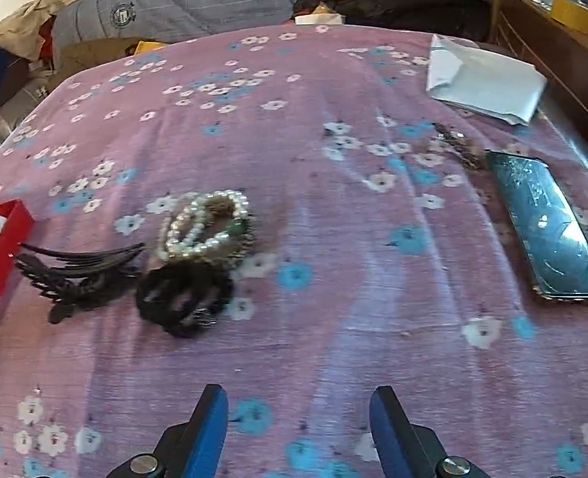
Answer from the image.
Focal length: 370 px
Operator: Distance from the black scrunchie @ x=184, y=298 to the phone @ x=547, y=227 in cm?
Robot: 28.1 cm
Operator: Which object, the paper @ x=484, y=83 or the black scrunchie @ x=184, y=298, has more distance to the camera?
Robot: the paper
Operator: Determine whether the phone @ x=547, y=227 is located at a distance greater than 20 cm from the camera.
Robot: yes
